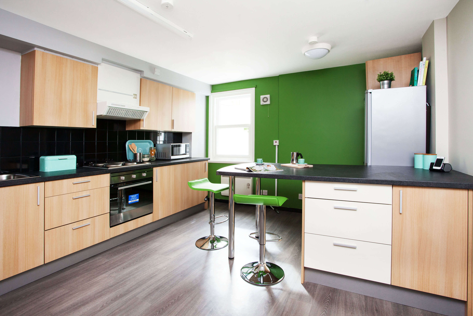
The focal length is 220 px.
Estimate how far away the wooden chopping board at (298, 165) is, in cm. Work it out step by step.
Edge pixels: (281, 165), (313, 166)
Actual size ≈ 34.9 cm
Size in pixels = sqrt((313 - 281)^2 + (166 - 165)^2) = 32 px
Depth = focal length * actual size / size in pixels = 220 * 34.9 / 32 = 239.9 cm
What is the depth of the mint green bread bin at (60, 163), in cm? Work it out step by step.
Edge pixels: (39, 164), (76, 162)
Actual size ≈ 38.6 cm
Size in pixels = sqrt((76 - 39)^2 + (164 - 162)^2) = 37 px
Depth = focal length * actual size / size in pixels = 220 * 38.6 / 37 = 229.5 cm
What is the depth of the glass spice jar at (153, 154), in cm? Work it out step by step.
Edge pixels: (152, 147), (152, 161)
Actual size ≈ 22.1 cm
Size in pixels = 161 - 147 = 14 px
Depth = focal length * actual size / size in pixels = 220 * 22.1 / 14 = 347.3 cm
